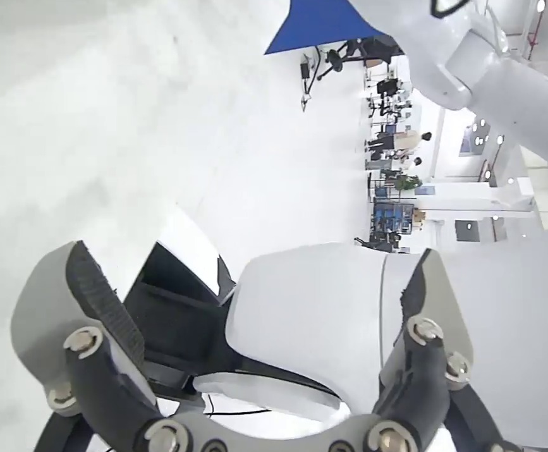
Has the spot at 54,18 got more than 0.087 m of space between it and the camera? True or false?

true

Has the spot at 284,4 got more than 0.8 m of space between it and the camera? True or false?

false

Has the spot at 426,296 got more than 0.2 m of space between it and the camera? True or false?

false

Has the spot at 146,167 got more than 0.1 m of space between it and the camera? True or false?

true

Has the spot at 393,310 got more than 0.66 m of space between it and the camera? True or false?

false

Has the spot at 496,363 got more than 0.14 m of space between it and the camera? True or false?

true

